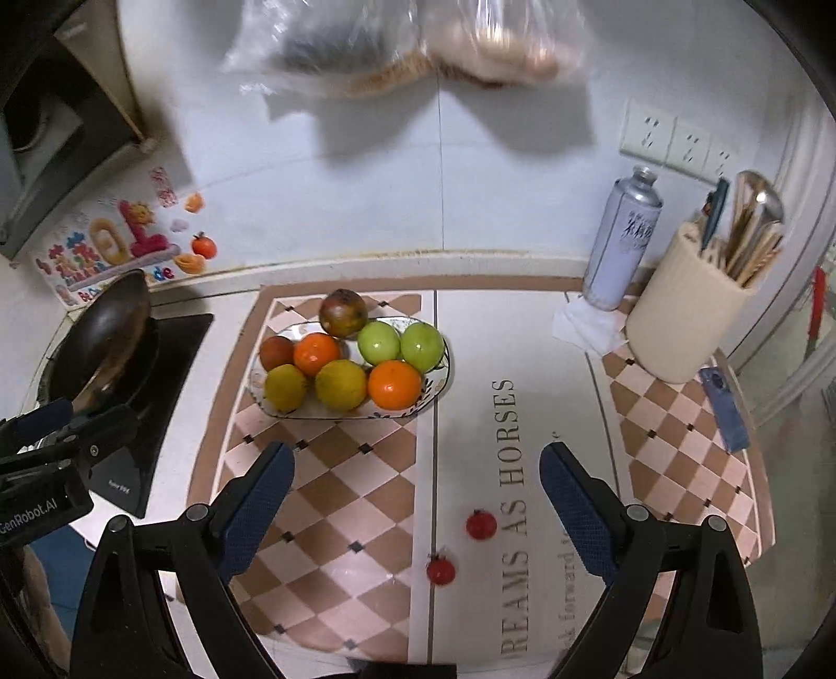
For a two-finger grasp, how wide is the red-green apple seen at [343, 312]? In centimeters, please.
6.4
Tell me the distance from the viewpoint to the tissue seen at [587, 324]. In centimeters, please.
45.1
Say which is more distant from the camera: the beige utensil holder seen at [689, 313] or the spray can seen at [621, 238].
spray can
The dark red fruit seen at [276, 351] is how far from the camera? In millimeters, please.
400
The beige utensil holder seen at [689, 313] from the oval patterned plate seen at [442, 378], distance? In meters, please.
0.344
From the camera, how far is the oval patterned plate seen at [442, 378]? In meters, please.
0.398
